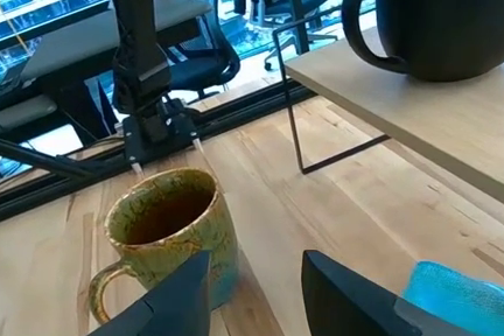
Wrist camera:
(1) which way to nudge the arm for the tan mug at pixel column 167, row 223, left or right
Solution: Left
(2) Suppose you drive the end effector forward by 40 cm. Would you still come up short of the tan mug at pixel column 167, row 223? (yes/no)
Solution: No
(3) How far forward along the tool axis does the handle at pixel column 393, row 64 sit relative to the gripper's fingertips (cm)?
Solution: 20.0 cm
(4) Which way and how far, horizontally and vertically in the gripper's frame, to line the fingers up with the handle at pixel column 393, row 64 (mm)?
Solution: Right by 112 mm and up by 52 mm
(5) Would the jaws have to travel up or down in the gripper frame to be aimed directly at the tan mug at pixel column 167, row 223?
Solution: Down
